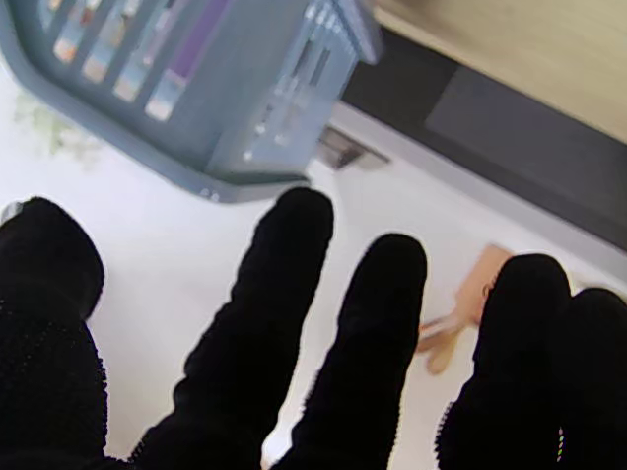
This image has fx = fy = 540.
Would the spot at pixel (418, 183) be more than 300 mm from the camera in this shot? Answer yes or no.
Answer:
yes
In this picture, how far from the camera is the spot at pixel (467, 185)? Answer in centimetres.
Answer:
roughly 62.1 cm
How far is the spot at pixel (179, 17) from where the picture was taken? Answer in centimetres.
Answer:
roughly 26.6 cm
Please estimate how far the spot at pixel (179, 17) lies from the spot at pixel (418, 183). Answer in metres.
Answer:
roughly 0.422 m
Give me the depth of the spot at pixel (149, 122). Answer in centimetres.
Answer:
roughly 26.8 cm
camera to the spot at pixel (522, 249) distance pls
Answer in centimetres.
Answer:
roughly 59.4 cm
